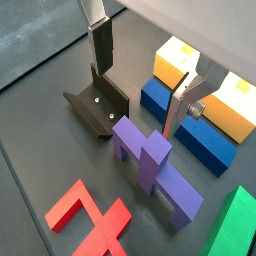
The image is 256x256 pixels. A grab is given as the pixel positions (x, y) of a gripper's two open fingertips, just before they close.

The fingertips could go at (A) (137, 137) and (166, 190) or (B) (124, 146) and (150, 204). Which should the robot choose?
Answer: A

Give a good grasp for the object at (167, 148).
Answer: [[153, 198], [155, 128]]

